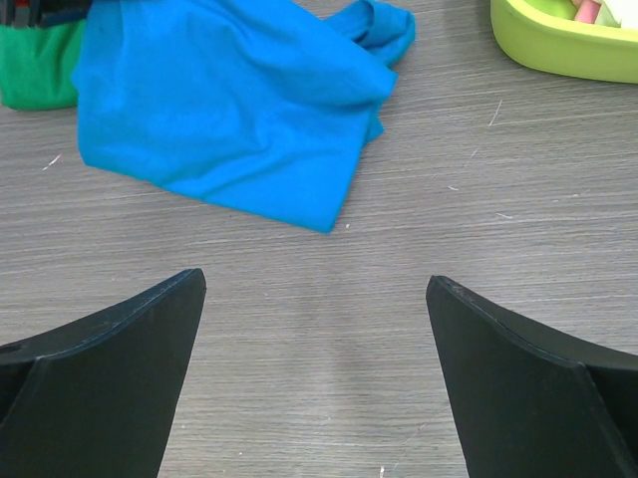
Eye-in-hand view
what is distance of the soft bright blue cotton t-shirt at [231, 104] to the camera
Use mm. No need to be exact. 297
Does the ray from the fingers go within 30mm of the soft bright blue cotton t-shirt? Nope
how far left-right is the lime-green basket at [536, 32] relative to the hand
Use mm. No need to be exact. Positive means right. 163
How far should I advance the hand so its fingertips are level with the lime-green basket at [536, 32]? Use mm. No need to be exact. 222
